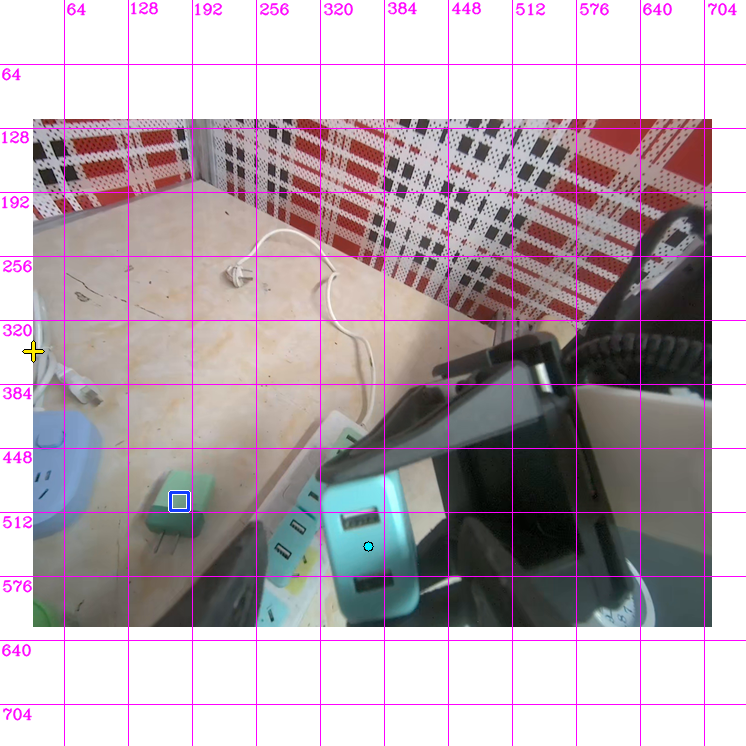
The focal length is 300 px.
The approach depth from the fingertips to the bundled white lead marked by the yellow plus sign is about 9 inches.
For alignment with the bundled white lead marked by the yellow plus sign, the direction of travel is left.
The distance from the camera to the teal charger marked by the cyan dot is 4 inches.
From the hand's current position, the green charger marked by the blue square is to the left.
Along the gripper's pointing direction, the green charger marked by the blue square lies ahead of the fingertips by 5 inches.
